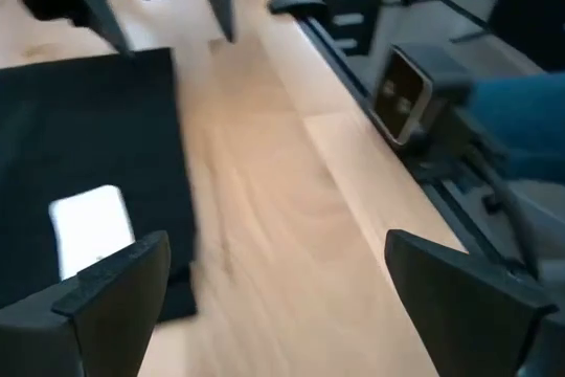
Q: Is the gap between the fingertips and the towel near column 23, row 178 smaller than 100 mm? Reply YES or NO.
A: NO
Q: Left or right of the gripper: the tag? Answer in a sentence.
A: That's left.
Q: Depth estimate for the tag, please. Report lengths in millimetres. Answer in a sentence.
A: I'd estimate 188 mm.
